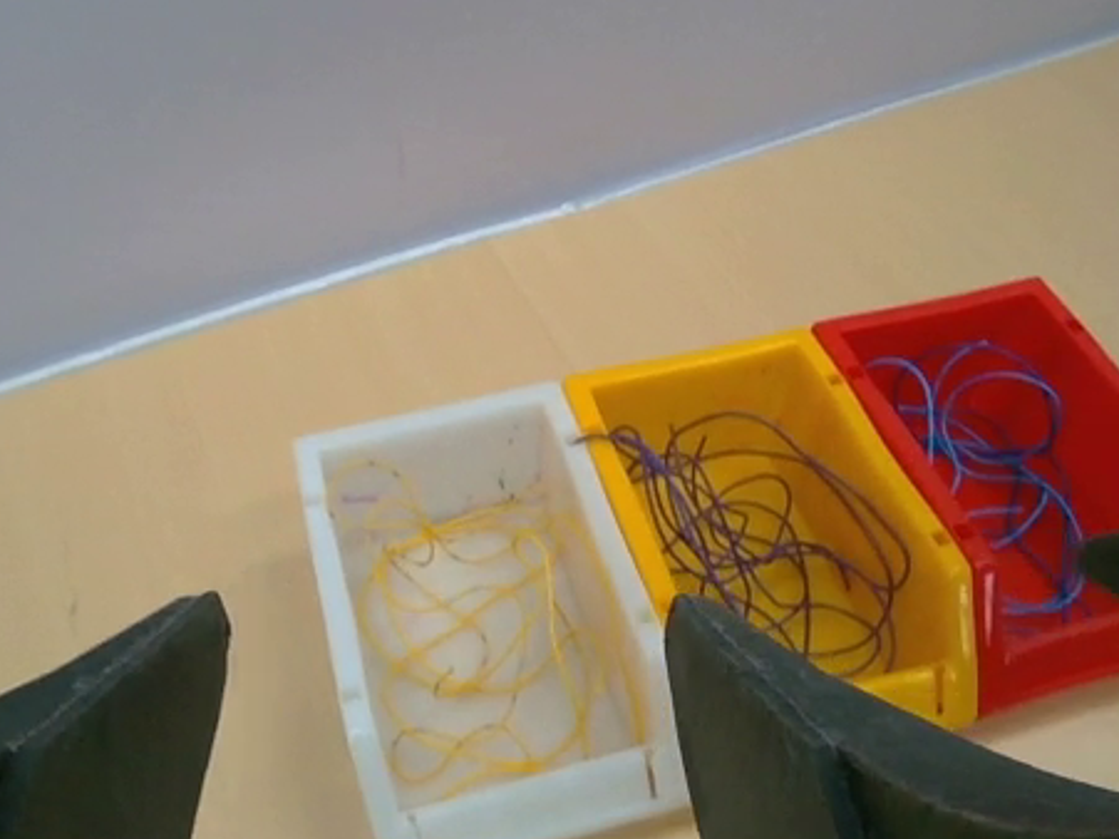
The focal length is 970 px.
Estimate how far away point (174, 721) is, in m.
0.127
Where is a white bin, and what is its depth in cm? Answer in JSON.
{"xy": [494, 641], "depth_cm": 43.8}
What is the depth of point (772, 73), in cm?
61.5
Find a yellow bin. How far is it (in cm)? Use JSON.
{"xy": [782, 381], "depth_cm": 45.6}
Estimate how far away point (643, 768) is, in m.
0.364
